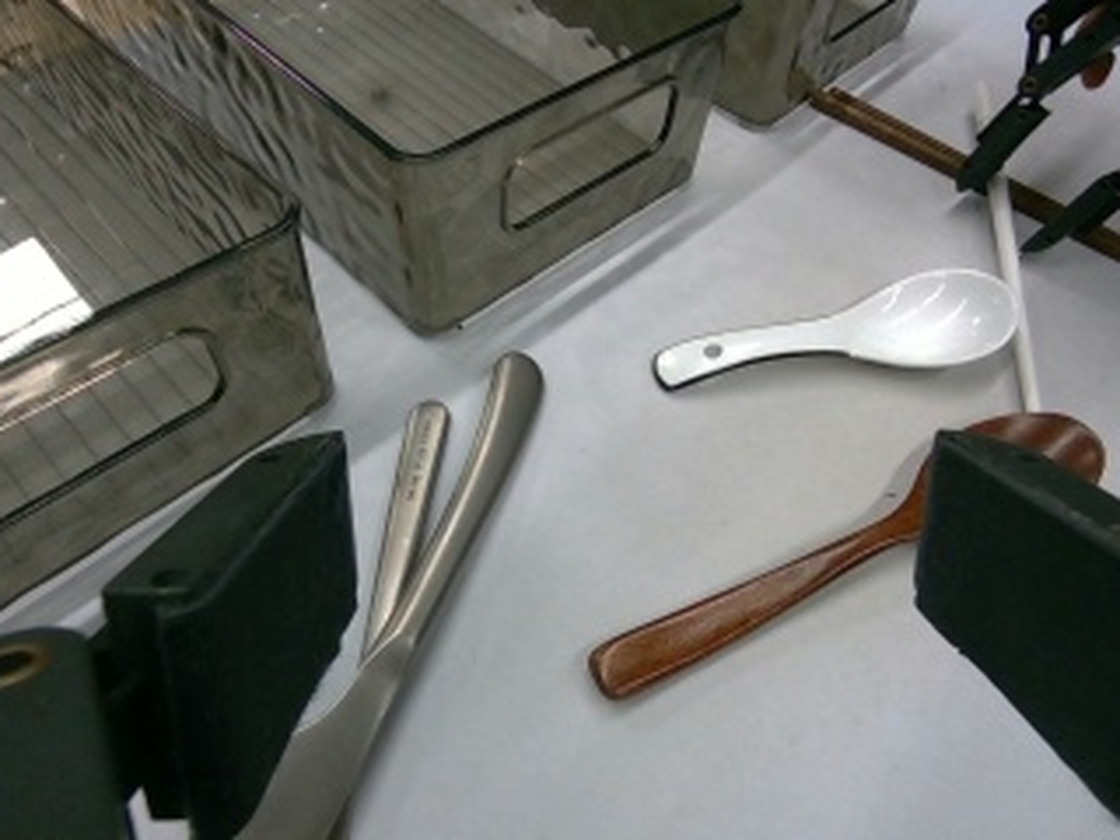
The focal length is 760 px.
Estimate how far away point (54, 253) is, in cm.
27.4
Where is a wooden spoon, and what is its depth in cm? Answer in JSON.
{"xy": [782, 586], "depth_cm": 22.4}
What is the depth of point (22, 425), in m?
0.23
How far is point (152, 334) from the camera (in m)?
0.18
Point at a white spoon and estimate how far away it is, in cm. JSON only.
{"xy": [887, 323], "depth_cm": 27.7}
